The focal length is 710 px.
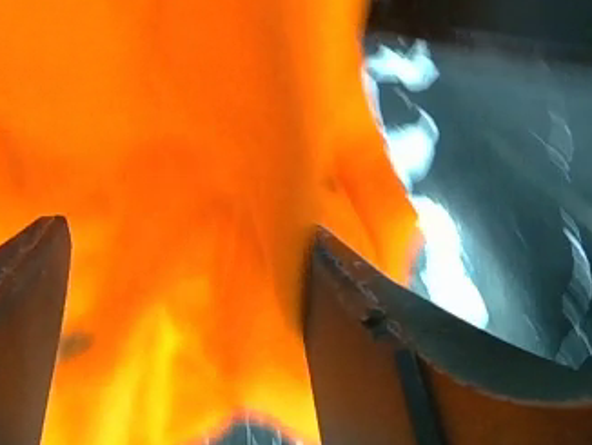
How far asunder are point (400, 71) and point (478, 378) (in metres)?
0.143

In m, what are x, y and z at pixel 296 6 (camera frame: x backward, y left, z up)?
(-0.146, 0.000, 0.045)

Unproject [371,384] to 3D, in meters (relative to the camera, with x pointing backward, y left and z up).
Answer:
(-0.096, -0.009, -0.020)

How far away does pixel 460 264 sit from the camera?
259 mm

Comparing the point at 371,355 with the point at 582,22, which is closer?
the point at 371,355

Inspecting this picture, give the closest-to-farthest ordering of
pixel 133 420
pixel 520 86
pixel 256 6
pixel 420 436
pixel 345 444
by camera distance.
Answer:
pixel 420 436, pixel 345 444, pixel 256 6, pixel 133 420, pixel 520 86

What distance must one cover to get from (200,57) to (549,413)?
4.72 inches

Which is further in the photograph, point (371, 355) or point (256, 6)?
point (256, 6)

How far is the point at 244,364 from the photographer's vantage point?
175 millimetres

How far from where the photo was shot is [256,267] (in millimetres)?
166

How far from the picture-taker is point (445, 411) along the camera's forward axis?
0.069 m

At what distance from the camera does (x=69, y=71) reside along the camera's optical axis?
0.487 ft

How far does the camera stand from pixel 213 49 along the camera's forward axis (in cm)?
15.2

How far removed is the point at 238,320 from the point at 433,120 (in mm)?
92

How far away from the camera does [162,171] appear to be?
0.529 feet

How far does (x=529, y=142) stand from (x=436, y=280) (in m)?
0.056

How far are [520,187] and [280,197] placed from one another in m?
0.119

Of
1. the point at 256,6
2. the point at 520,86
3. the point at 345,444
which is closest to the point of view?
the point at 345,444

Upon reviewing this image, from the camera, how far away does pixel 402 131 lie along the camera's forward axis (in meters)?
0.219

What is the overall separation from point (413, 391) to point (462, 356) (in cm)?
1.0

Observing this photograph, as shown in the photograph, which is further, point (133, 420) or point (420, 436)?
point (133, 420)

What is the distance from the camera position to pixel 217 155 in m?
0.160

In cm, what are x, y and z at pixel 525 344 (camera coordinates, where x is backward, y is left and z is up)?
(-29.5, -8.7, -4.6)
